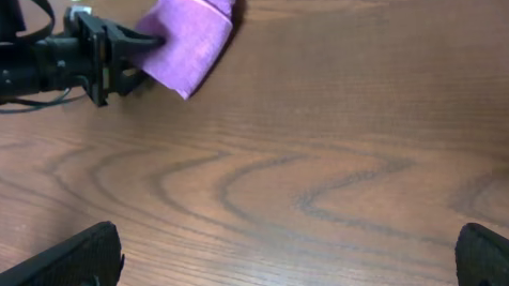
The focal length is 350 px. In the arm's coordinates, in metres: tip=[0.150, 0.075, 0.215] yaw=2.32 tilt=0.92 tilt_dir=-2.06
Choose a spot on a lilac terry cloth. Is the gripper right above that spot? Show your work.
Lilac terry cloth: at (187, 18)
Where the gripper would land: (392, 271)
Offset right in the picture ~ -0.212 m
Offset up in the picture ~ 0.294 m
Picture right, in the arm's axes = (cos(yaw), sin(yaw)) = (cos(2.32), sin(2.32)) = (-0.681, 0.732)
Picture up, in the arm's axes = (-sin(yaw), cos(yaw)) = (-0.732, -0.681)
Move = offset right * picture right + offset up * picture up = -0.212 * (-0.681, 0.732) + 0.294 * (-0.732, -0.681) = (-0.071, -0.355) m
Target = tip + move = (0.150, 0.075) + (-0.071, -0.355) = (0.079, -0.280) m
Length of the move = sqrt((-0.071)**2 + (-0.355)**2) = 0.362 m
Lined up (within 0.02 m)? 0.362 >= 0.02, so no
